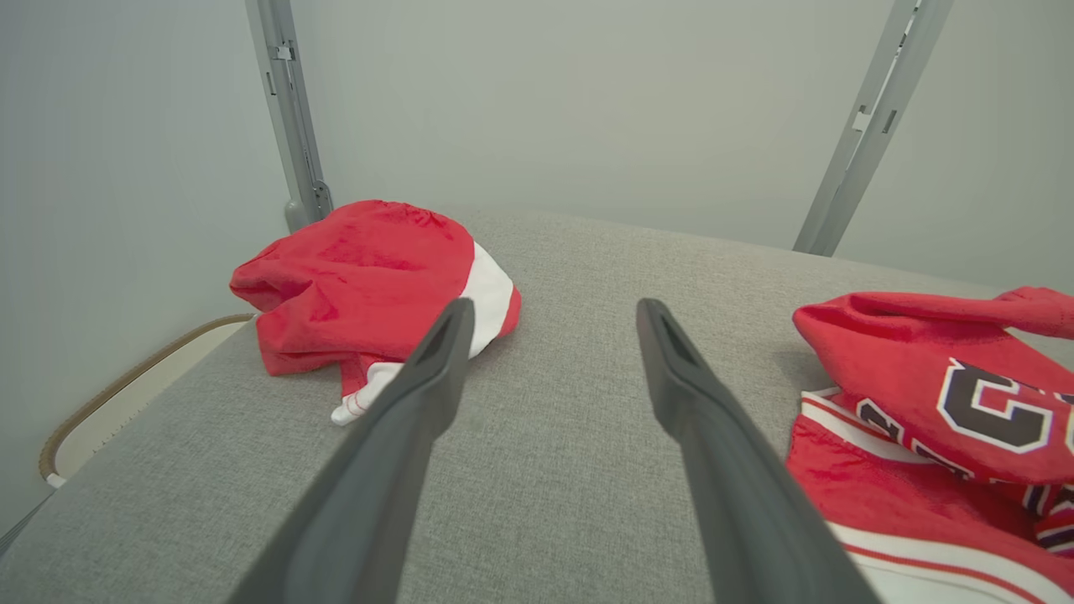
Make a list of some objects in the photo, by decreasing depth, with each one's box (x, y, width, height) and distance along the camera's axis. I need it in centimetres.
1. red cloth: [231, 200, 289, 195], 26.9 cm
2. red cloth: [787, 394, 287, 210], 18.7 cm

